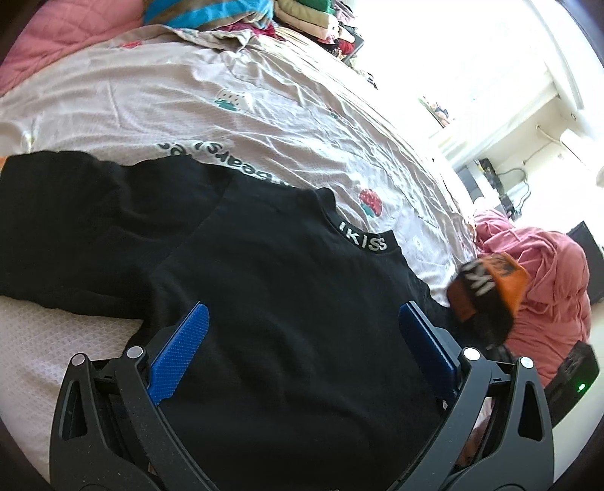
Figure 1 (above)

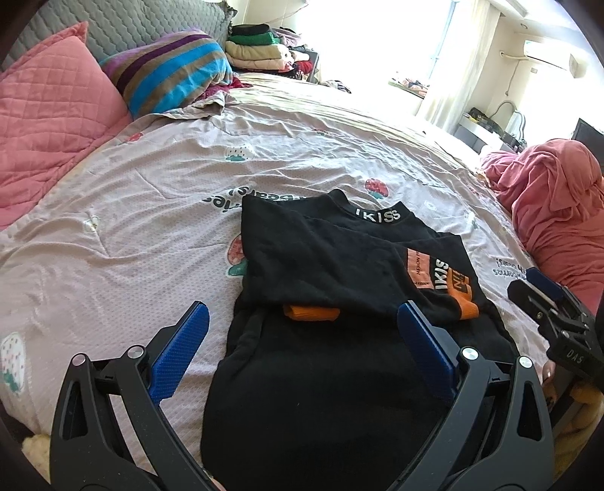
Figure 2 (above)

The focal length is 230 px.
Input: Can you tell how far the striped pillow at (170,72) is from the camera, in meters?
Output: 0.468
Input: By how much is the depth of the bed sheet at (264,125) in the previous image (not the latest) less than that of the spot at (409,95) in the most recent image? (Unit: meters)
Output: 1.906
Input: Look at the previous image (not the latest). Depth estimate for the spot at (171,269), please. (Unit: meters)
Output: 0.141
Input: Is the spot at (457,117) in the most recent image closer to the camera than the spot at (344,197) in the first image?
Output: no
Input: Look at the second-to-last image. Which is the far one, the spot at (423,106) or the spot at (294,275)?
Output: spot at (423,106)
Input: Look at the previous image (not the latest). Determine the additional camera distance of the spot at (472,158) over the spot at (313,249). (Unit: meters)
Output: 2.025
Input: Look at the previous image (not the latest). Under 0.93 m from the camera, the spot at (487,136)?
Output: no
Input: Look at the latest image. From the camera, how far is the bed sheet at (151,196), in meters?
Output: 0.294
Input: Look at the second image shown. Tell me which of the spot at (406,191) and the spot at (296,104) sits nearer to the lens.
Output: spot at (406,191)
